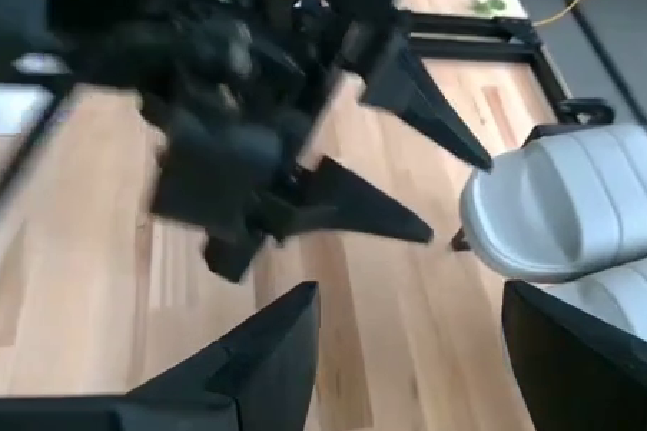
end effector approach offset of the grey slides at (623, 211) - 6in
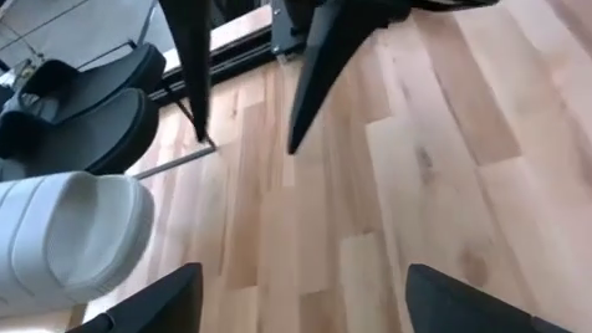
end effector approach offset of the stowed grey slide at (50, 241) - 6in
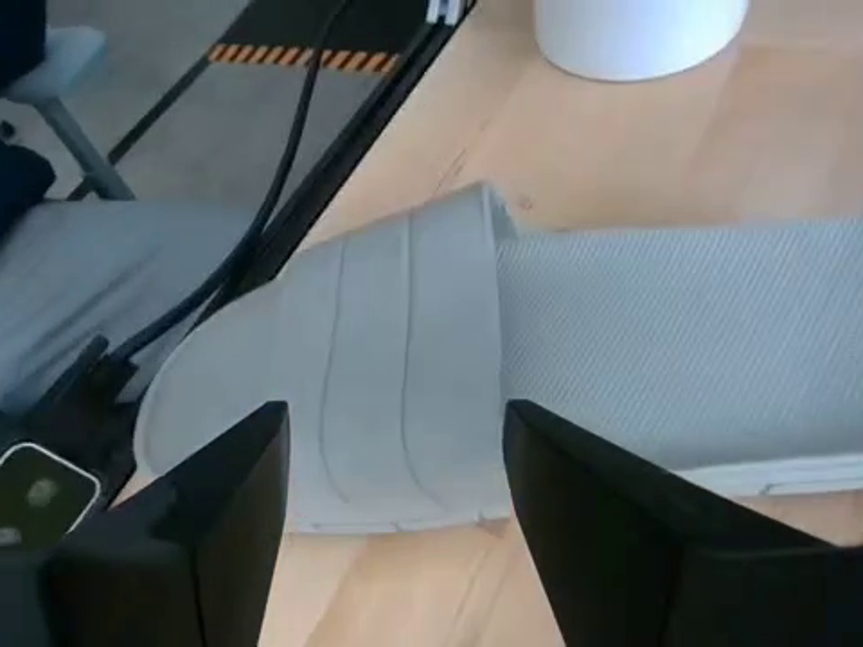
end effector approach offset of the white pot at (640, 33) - 7in
